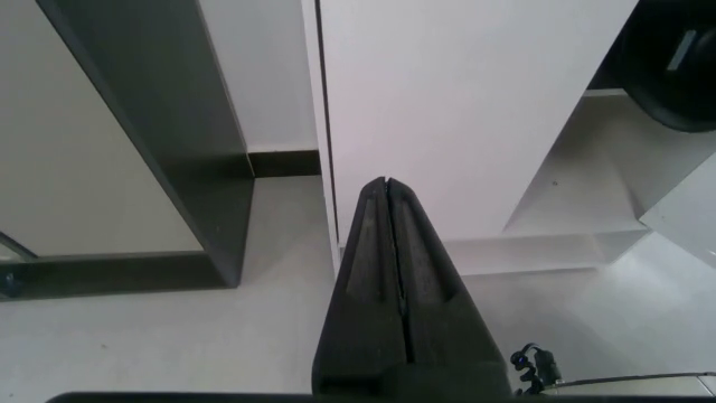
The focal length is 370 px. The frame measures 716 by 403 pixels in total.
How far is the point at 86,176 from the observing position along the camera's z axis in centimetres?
36.0

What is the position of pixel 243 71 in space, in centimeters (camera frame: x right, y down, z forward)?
(-17.0, -20.3, 54.5)

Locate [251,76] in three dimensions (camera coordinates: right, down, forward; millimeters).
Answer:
(-161, -198, 555)

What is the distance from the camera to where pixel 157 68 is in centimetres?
36.6

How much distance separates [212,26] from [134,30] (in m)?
0.182

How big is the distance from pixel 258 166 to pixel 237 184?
0.319ft

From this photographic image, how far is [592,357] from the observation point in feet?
1.772

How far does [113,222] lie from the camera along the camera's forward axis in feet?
1.396

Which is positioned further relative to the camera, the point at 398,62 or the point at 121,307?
the point at 121,307

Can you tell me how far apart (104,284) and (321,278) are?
33.9 centimetres

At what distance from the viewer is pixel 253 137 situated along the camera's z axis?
2.124 feet

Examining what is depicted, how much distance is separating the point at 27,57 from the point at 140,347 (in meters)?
0.430

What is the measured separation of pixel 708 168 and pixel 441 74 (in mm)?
359

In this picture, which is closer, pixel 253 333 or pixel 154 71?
pixel 154 71

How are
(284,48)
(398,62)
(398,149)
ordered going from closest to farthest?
(398,62)
(398,149)
(284,48)

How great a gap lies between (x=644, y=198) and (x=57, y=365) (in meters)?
0.866

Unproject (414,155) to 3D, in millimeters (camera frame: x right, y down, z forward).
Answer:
(57, -51, 365)

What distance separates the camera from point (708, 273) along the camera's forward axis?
61.3 cm

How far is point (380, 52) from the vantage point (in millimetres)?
272

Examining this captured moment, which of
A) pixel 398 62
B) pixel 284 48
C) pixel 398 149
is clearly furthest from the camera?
pixel 284 48

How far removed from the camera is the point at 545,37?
0.271 metres

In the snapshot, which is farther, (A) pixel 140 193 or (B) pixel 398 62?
(A) pixel 140 193

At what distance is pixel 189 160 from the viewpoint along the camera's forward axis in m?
0.432
